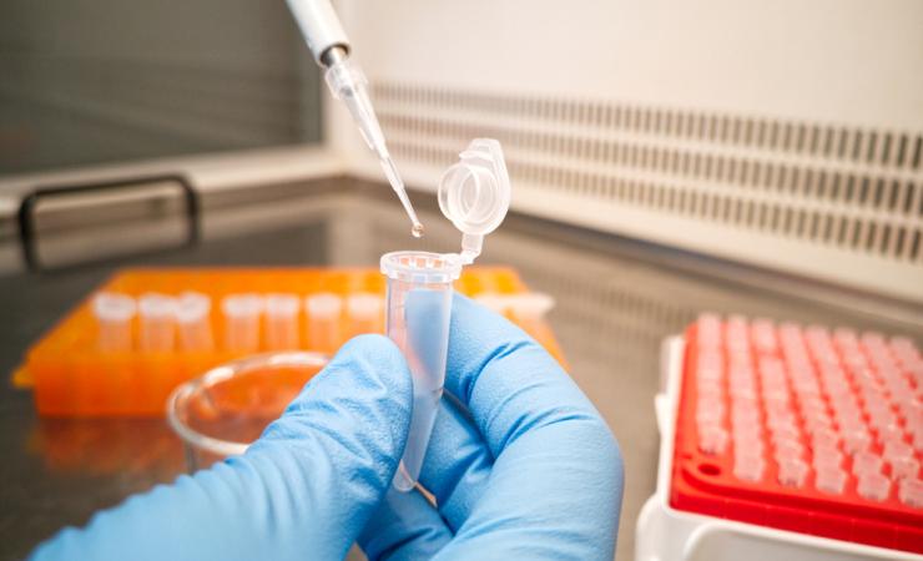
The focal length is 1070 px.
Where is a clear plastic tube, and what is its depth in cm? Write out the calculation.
Pixel: (419, 339)
Opposite edges: (409, 489), (422, 252)
Apparent span = √((422 − 409)² + (489 − 252)²) = 237 px
Physical span ≈ 4.0 cm
Distance = focal length × physical span / apparent span = 1070 × 4.0 / 237 = 18.1 cm
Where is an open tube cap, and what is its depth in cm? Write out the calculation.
Pixel: (475, 193)
Opposite edges: (465, 263), (484, 139)
Apparent span = √((484 − 465)² + (263 − 139)²) = 125 px
Physical span ≈ 2.1 cm
Distance = focal length × physical span / apparent span = 1070 × 2.1 / 125 = 18.0 cm
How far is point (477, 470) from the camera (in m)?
0.19
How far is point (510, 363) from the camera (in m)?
0.19
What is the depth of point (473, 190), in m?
0.18
